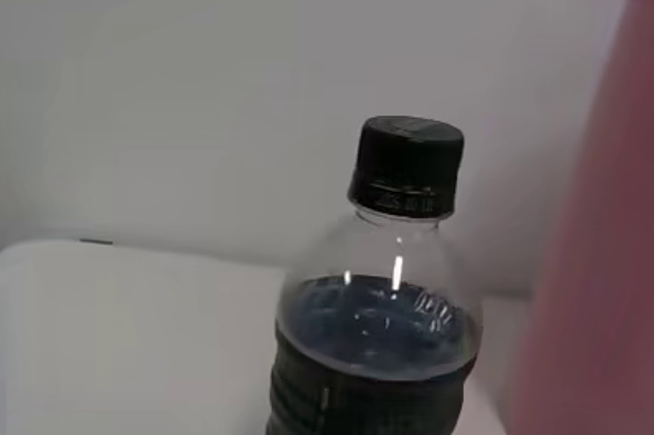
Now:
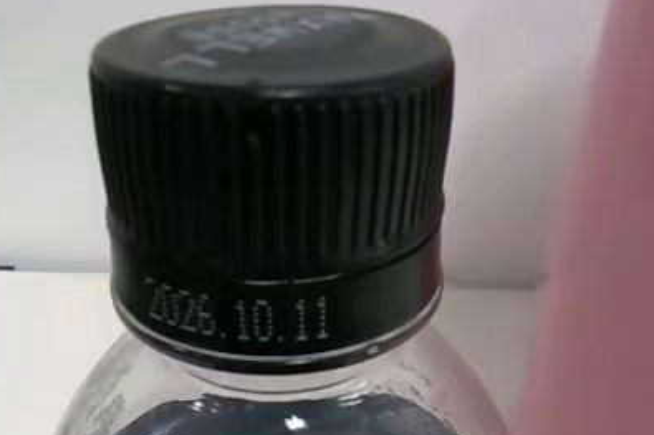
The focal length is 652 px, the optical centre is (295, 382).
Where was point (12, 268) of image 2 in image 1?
[110, 243]
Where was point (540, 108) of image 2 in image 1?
[551, 156]
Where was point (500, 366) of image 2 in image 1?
[506, 348]
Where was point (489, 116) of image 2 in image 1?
[512, 158]
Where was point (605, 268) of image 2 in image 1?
[589, 251]
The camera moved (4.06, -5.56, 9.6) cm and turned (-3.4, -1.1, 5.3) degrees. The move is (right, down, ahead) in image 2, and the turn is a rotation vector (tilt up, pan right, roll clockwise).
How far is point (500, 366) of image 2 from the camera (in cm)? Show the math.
Match in image 1: (506, 348)
Lens distortion: small
Without the rotation = (506, 348) rotated by (3.4, 1.1, -5.3) degrees = (515, 289)
Shift in y = 289 - 366 = -77 px
Pixels from centre = 289 - 382 = -93 px
Depth = (focal length * move down - pixels from centre * move ahead) / shift = (652 * (-5.56) - (-93) * 9.6) / (-77) = (-3625.12 - (-892.8)) / (-77) = -2732.32 / (-77) = 35.5 cm
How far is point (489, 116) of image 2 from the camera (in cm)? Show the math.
Match in image 1: (512, 158)
Lens distortion: small
Without the rotation = (512, 158) rotated by (3.4, 1.1, -5.3) degrees = (507, 92)
Shift in y = 92 - 116 = -24 px
Pixels from centre = 92 - 382 = -290 px
Depth = (focal length * move down - pixels from centre * move ahead) / shift = (652 * (-5.56) - (-290) * 9.6) / (-24) = (-3625.12 - (-2784)) / (-24) = -841.12 / (-24) = 35.0 cm
